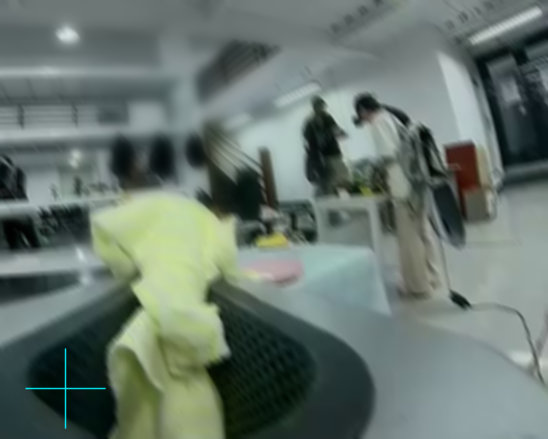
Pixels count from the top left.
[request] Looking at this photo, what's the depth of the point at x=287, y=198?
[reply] Roughly 6.57 m.
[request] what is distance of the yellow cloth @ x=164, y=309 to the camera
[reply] Roughly 0.09 m.
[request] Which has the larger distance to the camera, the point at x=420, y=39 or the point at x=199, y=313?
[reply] The point at x=420, y=39.
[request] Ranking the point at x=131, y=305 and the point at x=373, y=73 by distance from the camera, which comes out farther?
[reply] The point at x=373, y=73.
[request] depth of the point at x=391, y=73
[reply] Roughly 4.75 m.
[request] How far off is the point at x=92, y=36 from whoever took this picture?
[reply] Roughly 2.32 m.
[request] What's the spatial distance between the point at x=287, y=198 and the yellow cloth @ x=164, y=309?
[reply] Roughly 6.50 m.
